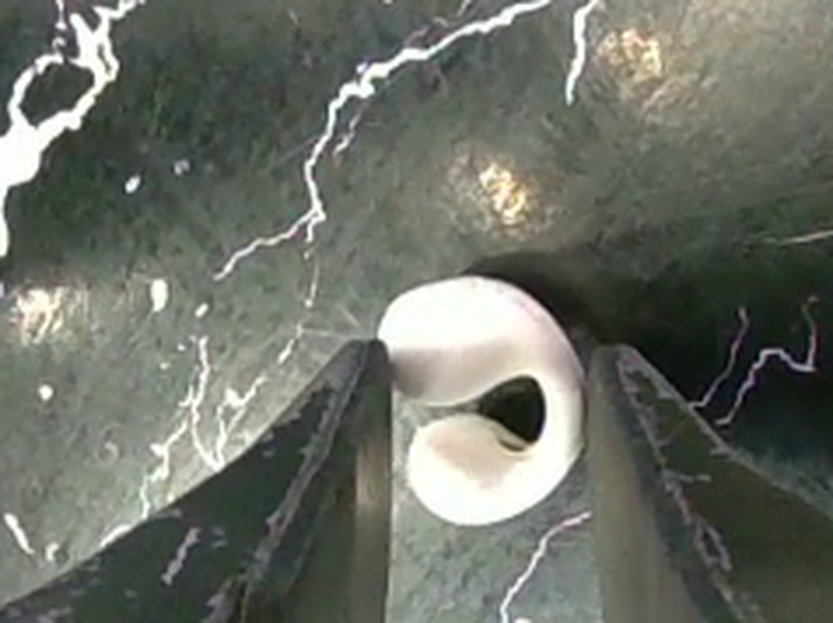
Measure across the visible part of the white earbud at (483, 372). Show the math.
True size ~ 2.8 cm
Opposite edges: (464, 276), (512, 516)
Size in pixels = sqrt((512 - 464)**2 + (516 - 276)**2) = 245 px
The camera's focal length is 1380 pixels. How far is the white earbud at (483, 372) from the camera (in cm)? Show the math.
Distance from the camera = focal length * true size / size in pixels = 1380 * 2.8 / 245 = 15.8 cm
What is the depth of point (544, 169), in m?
0.15
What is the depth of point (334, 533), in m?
0.10
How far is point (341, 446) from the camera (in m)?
0.11
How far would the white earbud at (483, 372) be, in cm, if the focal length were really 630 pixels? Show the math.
Distance from the camera = focal length * true size / size in pixels = 630 * 2.8 / 245 = 7.2 cm
